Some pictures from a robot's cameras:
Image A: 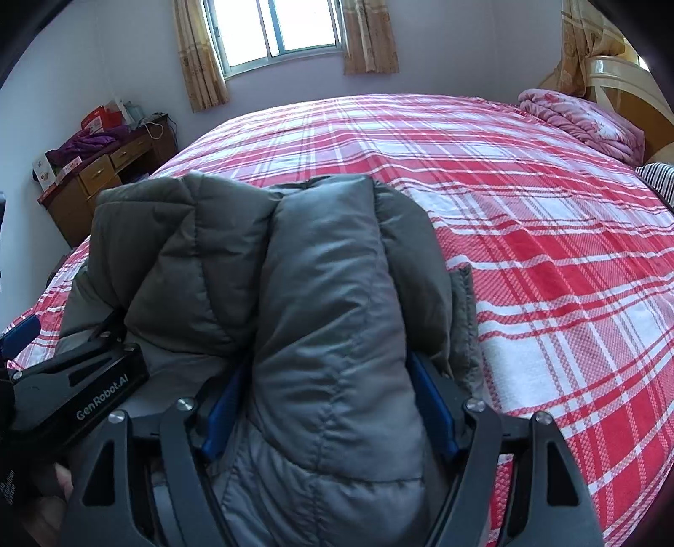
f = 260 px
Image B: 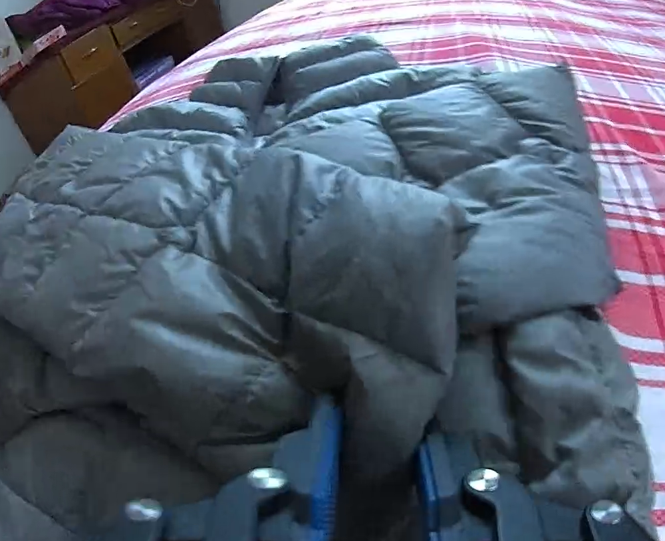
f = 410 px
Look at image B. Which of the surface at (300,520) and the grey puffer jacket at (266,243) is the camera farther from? the grey puffer jacket at (266,243)
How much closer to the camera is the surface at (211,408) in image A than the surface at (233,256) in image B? 7.0 cm
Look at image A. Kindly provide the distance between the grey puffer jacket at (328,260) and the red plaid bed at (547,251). about 19.7 cm
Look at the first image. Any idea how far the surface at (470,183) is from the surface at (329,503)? about 30.7 cm
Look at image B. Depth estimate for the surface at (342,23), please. about 60.3 cm
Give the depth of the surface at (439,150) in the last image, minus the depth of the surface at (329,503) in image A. 14.4 cm
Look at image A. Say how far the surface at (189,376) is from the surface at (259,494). about 6.6 cm
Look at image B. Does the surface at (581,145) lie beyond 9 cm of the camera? yes
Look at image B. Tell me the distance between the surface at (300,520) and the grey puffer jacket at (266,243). about 9.1 cm
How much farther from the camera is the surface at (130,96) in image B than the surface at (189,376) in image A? 141.8 cm
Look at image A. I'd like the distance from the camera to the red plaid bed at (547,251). about 16.0 cm
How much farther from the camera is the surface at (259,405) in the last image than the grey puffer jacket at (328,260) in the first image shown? 2.2 cm
